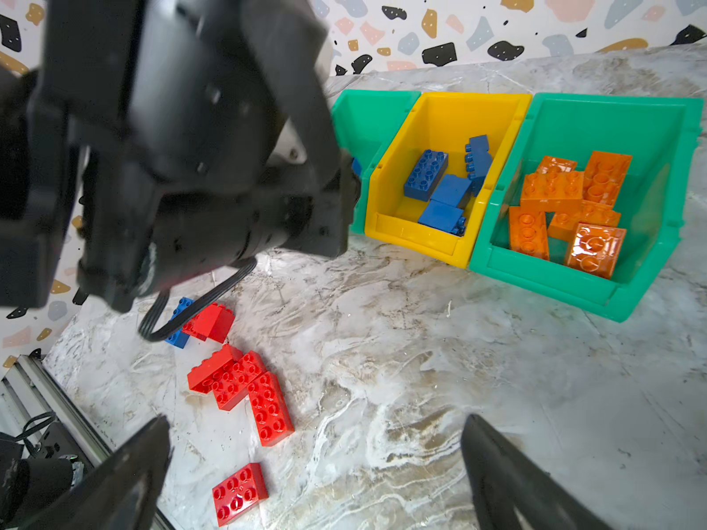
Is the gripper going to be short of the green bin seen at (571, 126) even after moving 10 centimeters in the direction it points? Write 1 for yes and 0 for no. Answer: 1
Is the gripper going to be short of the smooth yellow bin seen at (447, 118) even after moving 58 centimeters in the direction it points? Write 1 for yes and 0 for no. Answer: 0
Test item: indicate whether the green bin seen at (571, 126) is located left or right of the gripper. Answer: The green bin seen at (571, 126) lies to the gripper's right.
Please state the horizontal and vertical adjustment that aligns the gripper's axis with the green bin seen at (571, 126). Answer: The in-plane displacement from the gripper axis to the green bin seen at (571, 126) amounts to 25.9 centimeters right and 7.0 centimeters up.
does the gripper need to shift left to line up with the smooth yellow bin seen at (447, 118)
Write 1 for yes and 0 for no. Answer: 0
